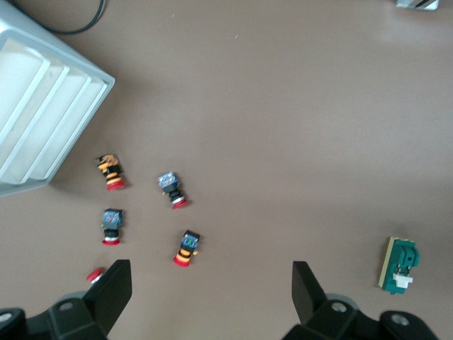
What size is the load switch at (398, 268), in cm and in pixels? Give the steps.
Real size ≈ 12.6 cm
Endpoints: (392, 293), (407, 239)
Apparent size = sqrt((407 - 392)^2 + (293 - 239)^2) = 56 px
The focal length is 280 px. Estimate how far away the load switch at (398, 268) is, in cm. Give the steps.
Distance = focal length * real size / apparent size = 280 * 12.6 / 56 = 63.0 cm
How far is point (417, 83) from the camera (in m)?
0.581
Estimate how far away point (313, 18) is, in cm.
56.6
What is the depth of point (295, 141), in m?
0.598
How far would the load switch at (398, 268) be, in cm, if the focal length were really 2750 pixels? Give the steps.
Distance = focal length * real size / apparent size = 2750 * 12.6 / 56 = 618.8 cm
